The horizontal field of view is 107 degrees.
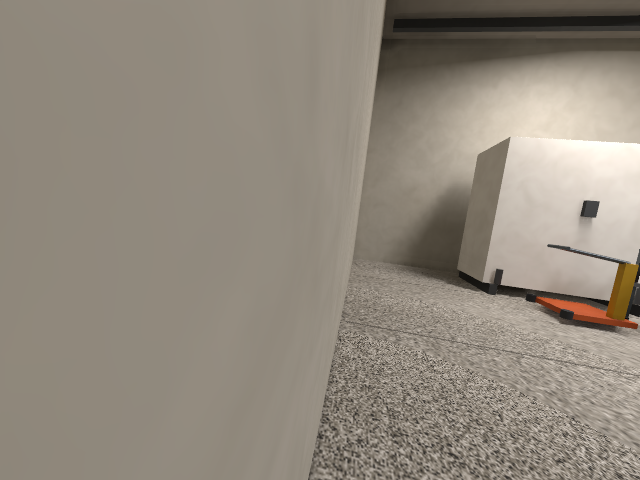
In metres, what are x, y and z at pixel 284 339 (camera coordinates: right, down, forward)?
(-0.041, 0.114, 0.273)

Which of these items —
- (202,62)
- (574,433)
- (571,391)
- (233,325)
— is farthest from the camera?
(571,391)

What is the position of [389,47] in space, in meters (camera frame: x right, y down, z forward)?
(1.610, -4.461, 5.506)

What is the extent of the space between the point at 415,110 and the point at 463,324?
494.9 cm

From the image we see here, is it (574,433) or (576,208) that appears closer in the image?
(574,433)

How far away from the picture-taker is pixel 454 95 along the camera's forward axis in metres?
5.37

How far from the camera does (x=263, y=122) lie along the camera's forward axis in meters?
0.15

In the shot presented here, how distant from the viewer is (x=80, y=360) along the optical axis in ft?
0.21

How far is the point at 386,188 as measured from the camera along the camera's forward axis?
5.79 m

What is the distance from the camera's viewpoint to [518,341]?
7.669 feet

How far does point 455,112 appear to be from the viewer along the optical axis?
5392 millimetres

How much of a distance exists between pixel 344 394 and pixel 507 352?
1.67 metres

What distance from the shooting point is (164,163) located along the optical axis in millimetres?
81

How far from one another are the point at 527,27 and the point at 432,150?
2553 millimetres

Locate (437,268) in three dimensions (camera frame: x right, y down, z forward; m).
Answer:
(2.842, 0.689, 5.748)

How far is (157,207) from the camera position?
0.08m

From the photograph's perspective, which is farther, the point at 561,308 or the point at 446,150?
the point at 446,150

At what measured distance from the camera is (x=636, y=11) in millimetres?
4206

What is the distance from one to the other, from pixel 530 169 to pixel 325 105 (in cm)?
494.3

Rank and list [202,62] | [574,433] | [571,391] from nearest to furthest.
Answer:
[202,62] → [574,433] → [571,391]

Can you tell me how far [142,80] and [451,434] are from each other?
5.481 feet

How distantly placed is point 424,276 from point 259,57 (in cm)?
527.1

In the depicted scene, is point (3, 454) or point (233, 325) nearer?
point (3, 454)
